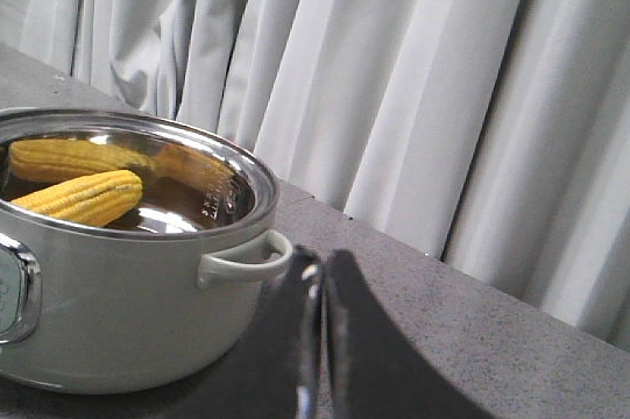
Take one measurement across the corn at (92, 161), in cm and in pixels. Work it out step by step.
True size ≈ 12.2 cm
Edges: (9, 161), (149, 161)
Apparent size = 149 − 9 = 140 px
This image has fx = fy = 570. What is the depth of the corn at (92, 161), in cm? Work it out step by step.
Depth = focal length × true size / apparent size = 570 × 12.2 / 140 = 49.7 cm
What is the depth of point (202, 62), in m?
0.910
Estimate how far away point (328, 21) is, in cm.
77.1
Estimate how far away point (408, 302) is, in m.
0.619
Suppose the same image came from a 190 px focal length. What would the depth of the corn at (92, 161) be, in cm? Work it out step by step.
Depth = focal length × true size / apparent size = 190 × 12.2 / 140 = 16.6 cm
